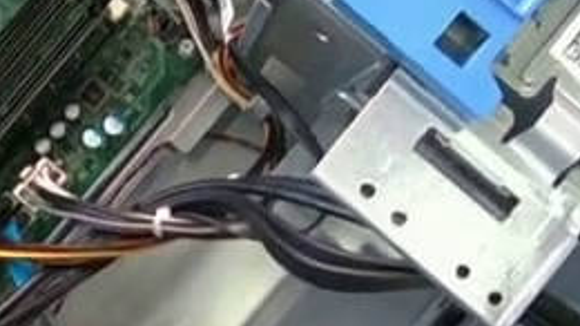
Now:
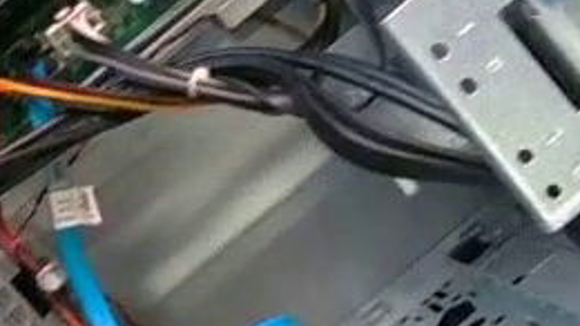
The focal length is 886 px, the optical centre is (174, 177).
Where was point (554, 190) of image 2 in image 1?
[495, 297]
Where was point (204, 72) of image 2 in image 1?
[165, 212]
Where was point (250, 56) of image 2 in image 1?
[205, 190]
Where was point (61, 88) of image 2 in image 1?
[35, 248]
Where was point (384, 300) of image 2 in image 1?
out of view
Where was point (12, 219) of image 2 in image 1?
out of view
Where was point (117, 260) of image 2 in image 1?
out of view
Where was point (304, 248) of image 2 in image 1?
out of view
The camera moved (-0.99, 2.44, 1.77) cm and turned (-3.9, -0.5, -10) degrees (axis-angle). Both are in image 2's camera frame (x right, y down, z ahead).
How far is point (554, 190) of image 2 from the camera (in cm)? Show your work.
Same point in image 1: (495, 297)
Lens distortion: small
With the camera's turn undone = (495, 297) rotated by (3.9, 0.5, 10) degrees = (480, 291)
Disparity in y = 291 − 190 = 101 px
Pixels from centre = 291 − 177 = 114 px
Depth = (focal length × move down − pixels from centre × move ahead) ÷ disparity = (886 × 2.44 − 114 × 1.77) ÷ 101 = (2161.84 − 201.78) ÷ 101 = 1960.06 ÷ 101 = 19.4 cm
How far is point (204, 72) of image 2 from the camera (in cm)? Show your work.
Same point in image 1: (165, 212)
Lens distortion: small
With the camera's turn undone = (165, 212) rotated by (3.9, 0.5, 10) degrees = (172, 151)
Disparity in y = 151 − 72 = 79 px
Pixels from centre = 151 − 177 = -26 px
Depth = (focal length × move down − pixels from centre × move ahead) ÷ disparity = (886 × 2.44 − (-26) × 1.77) ÷ 79 = (2161.84 − (-46.02)) ÷ 79 = 2207.86 ÷ 79 = 27.9 cm
